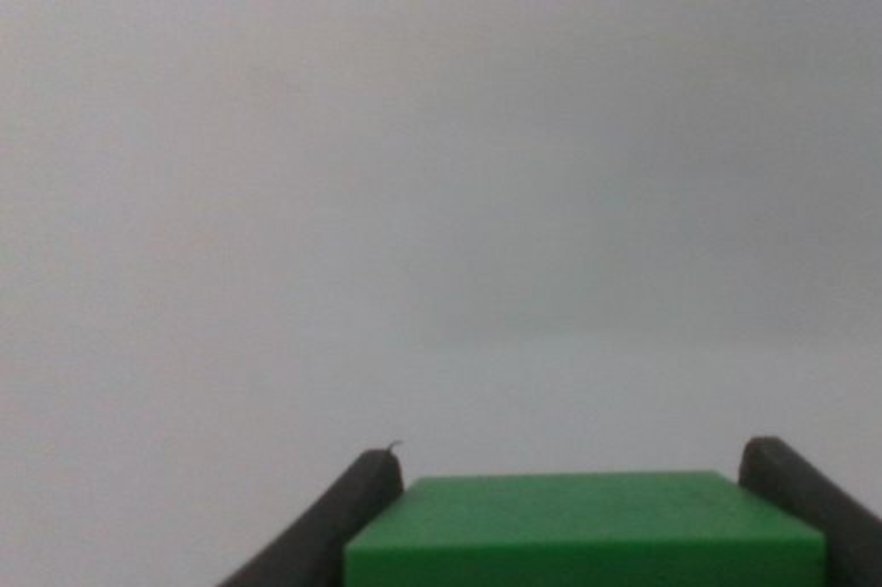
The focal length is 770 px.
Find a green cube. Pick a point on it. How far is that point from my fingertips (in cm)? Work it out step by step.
Where the fingertips would meet: at (571, 508), depth: about 11.9 cm
Green cube: at (661, 543), depth: about 8.6 cm
Ahead = object depth - fingertip depth = 8.6 - 11.9 = -3.3 cm
Right of the fingertips: about 0.9 cm
Down from the fingertips: about -0.5 cm
Distance = sqrt(ahead^2 + right^2 + down^2) = sqrt((-3.3)^2 + 0.9^2 + (-0.5)^2) = 3.5 cm
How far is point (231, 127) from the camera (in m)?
0.227
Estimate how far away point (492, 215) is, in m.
0.233
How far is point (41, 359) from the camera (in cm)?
21.1
